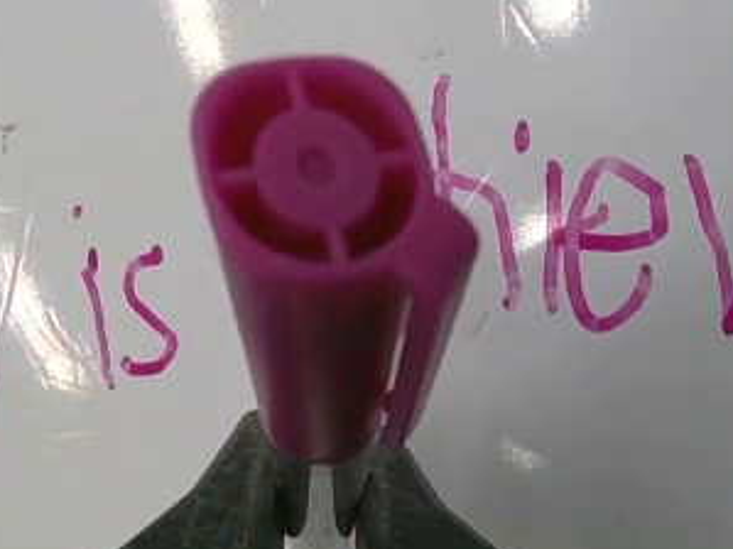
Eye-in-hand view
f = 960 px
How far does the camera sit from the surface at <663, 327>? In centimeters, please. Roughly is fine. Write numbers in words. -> Sixteen centimetres
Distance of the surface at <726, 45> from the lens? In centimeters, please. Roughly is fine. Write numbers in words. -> Fifteen centimetres
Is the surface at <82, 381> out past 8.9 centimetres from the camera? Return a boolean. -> True
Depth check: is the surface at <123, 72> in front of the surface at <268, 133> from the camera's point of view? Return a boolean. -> False
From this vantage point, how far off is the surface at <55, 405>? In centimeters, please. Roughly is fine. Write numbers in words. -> Twenty-one centimetres
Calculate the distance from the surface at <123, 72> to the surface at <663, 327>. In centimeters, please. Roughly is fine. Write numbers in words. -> Eleven centimetres
